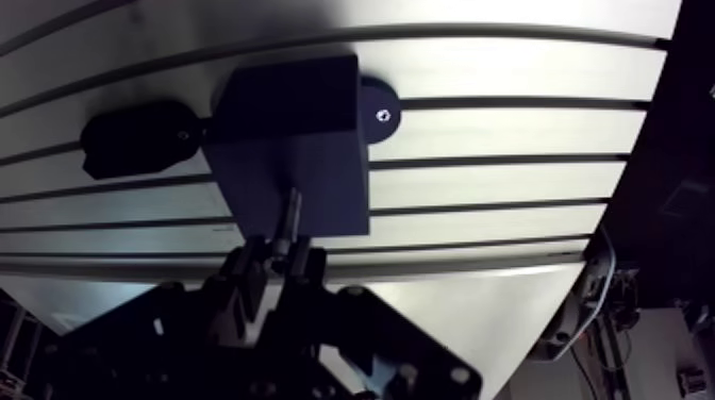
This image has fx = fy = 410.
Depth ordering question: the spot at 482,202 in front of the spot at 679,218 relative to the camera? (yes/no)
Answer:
yes
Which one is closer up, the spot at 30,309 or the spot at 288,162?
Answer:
the spot at 288,162
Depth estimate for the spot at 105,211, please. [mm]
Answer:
328mm
